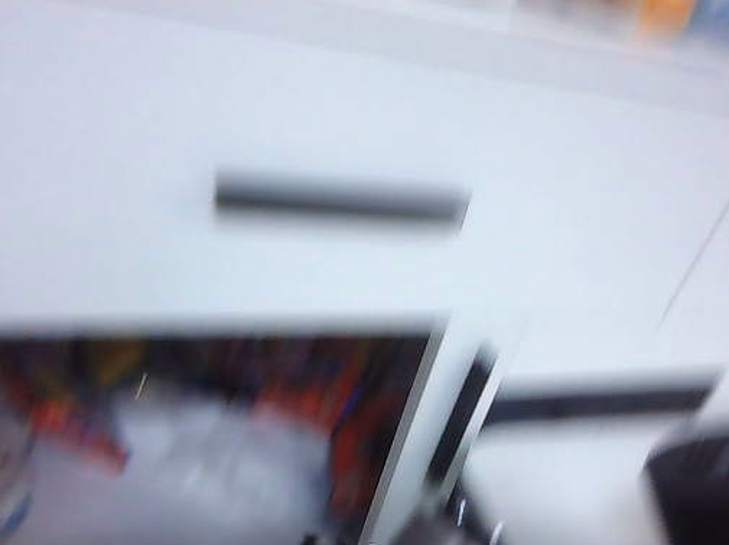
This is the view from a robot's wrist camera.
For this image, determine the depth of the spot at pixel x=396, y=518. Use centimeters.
57.9 cm.
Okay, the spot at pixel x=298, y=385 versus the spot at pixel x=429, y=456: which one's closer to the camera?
The spot at pixel x=429, y=456.
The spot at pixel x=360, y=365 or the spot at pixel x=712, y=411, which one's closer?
The spot at pixel x=712, y=411.
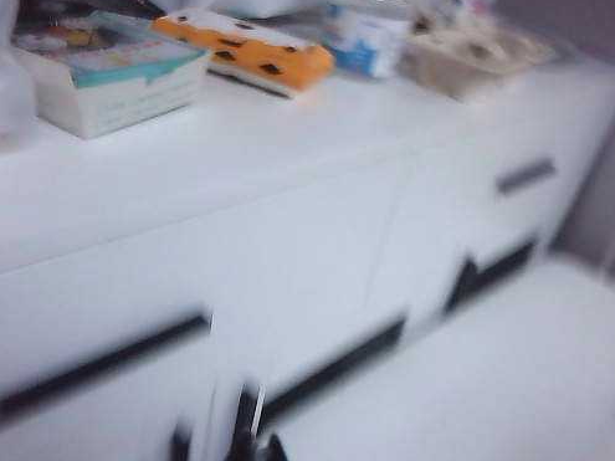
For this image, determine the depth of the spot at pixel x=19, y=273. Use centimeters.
28.0 cm.
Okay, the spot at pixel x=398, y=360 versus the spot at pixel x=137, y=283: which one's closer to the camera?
The spot at pixel x=137, y=283.
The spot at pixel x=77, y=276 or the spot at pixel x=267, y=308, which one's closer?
The spot at pixel x=77, y=276.
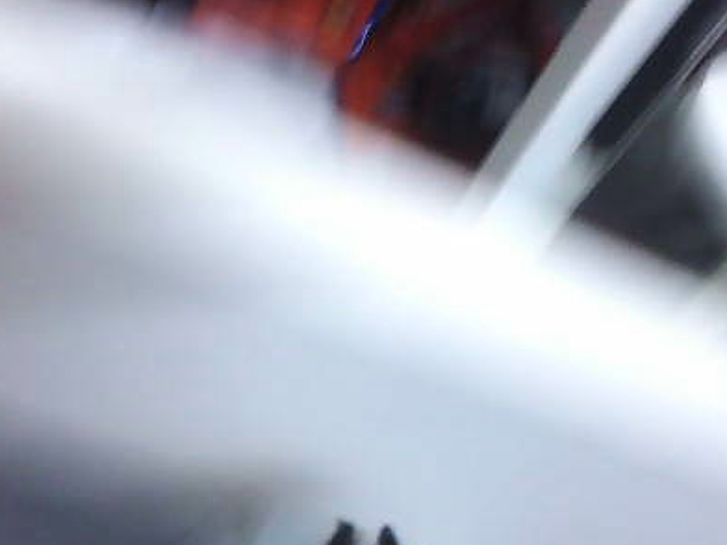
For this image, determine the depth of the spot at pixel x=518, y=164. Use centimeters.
39.0 cm.
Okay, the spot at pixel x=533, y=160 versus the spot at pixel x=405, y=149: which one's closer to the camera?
The spot at pixel x=533, y=160.
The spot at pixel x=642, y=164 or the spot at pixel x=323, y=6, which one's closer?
The spot at pixel x=642, y=164.
